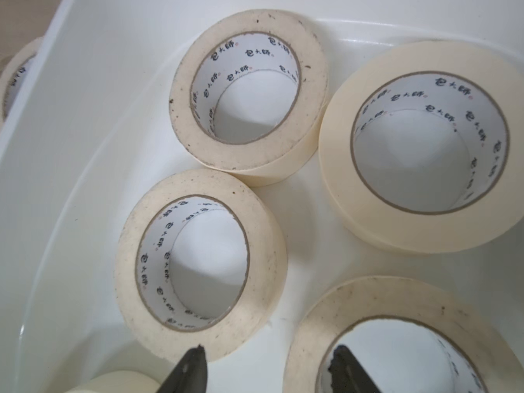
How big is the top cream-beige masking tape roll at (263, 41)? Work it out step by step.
Physical size ≈ 11.3 cm
Opposite edges: (231, 173), (269, 9)
Apparent size = √((269 - 231)² + (173 - 9)²) = 168 px
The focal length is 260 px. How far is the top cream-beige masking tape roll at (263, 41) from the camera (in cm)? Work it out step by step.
Distance = focal length · physical size / apparent size = 260 · 11.3 / 168 = 17.5 cm
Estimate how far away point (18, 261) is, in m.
0.165
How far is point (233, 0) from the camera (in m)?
0.197
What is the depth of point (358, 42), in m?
0.196
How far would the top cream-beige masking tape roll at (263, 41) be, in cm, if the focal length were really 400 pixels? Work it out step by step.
Distance = focal length · physical size / apparent size = 400 · 11.3 / 168 = 26.9 cm
